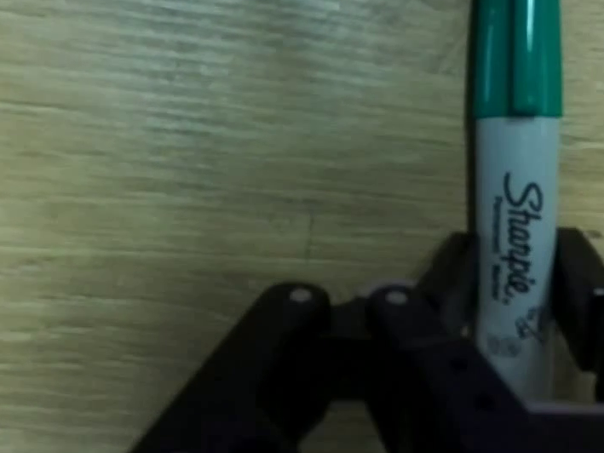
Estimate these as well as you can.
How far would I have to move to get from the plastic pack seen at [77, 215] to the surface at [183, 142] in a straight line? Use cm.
This photo doesn't show any plastic pack.
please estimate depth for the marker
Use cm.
I'd say 14.8 cm.
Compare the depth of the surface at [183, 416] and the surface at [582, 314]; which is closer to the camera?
The surface at [183, 416] is in front.
